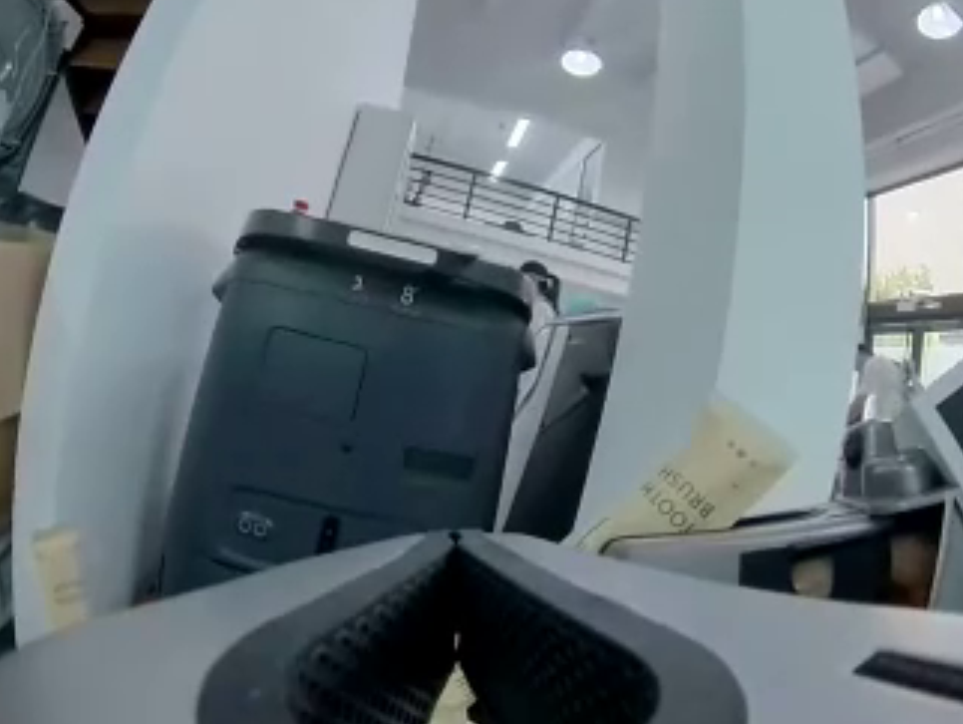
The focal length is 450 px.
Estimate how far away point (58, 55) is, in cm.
109.7
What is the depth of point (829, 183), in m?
0.436
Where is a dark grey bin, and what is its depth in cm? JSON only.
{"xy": [354, 402], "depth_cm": 66.8}
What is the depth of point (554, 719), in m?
0.065
